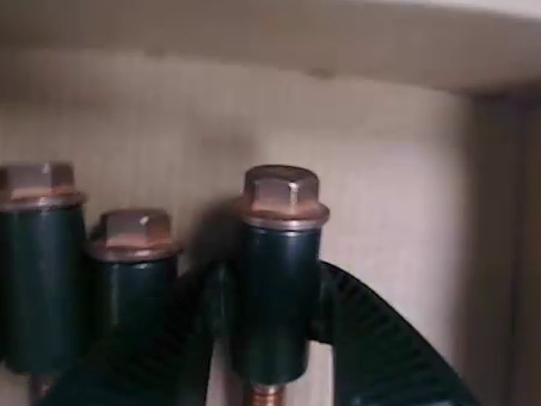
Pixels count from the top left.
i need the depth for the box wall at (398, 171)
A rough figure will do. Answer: 13 centimetres
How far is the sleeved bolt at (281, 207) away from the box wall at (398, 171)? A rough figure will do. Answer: 4 centimetres
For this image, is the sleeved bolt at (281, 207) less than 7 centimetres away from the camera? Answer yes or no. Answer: no
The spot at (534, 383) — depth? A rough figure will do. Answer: 13 centimetres
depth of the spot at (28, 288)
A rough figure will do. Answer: 11 centimetres
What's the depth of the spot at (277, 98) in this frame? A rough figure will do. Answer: 13 centimetres
